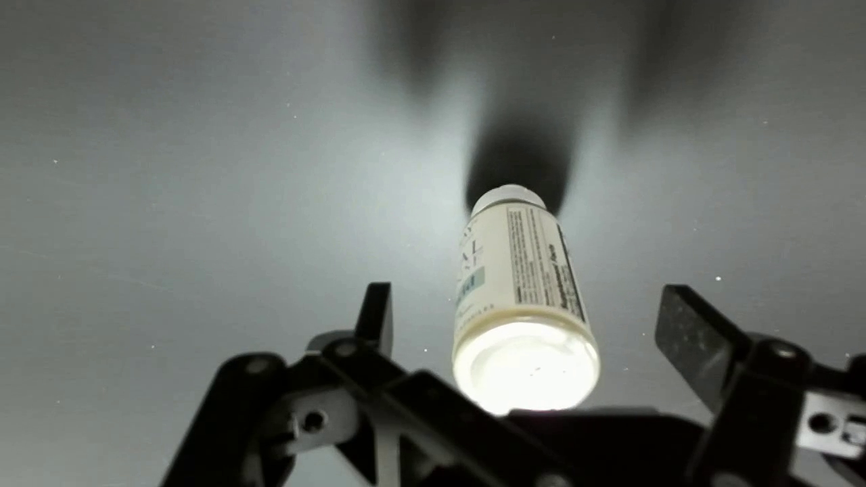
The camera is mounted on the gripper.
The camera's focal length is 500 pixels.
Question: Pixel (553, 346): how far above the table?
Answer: 0.108 m

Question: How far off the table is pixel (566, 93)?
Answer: 0.000 m

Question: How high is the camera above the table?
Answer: 0.229 m

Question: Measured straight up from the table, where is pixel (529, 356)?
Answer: 0.108 m

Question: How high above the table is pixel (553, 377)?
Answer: 0.108 m

